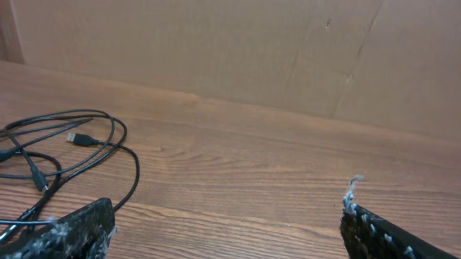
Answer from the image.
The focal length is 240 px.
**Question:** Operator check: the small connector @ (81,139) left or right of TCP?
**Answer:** Left, as far as I can tell.

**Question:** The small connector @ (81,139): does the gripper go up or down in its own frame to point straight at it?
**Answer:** Shift down.

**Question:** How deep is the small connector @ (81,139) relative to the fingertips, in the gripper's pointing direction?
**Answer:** 24.7 centimetres forward.

